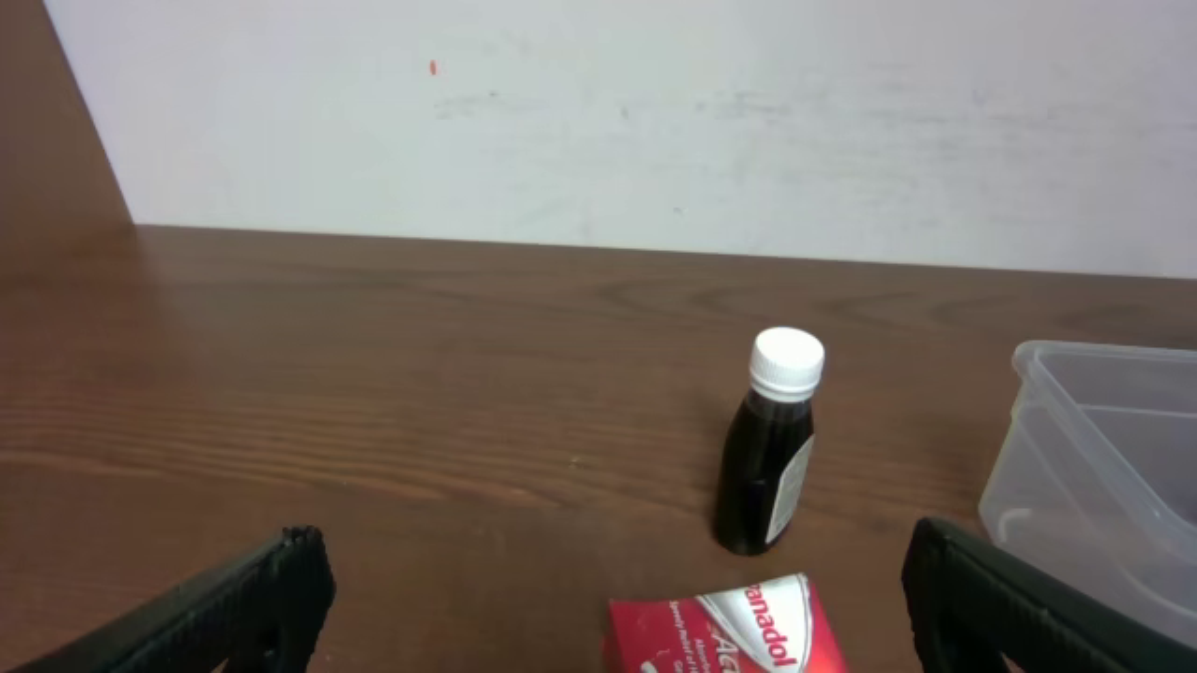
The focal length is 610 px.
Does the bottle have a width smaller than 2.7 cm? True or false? False
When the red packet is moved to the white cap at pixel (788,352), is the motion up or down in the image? Up
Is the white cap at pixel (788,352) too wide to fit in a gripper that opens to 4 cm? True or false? False
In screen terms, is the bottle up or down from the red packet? Up
